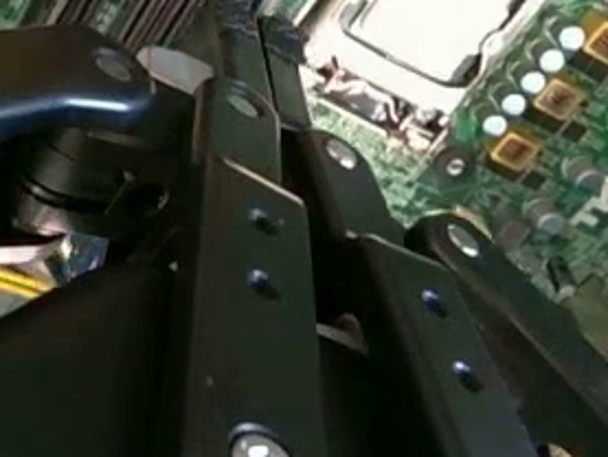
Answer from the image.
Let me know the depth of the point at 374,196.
124 mm

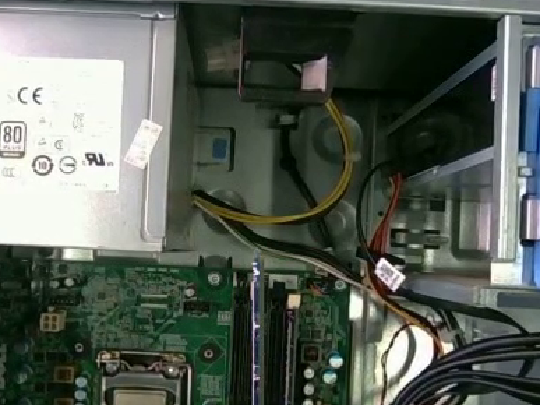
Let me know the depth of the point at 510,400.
342 mm

